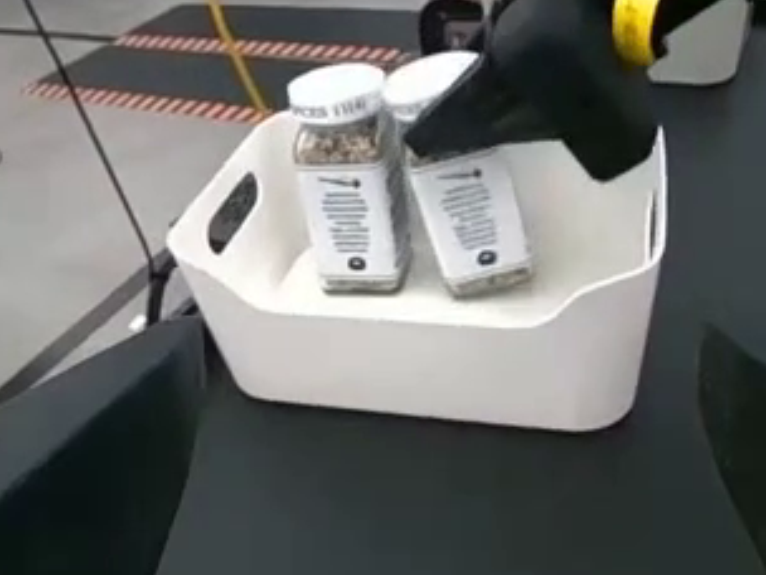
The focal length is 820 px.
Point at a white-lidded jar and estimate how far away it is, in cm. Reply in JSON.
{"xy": [346, 150], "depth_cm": 37.1}
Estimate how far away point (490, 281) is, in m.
0.376
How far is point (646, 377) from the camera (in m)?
0.347
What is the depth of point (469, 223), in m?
0.358
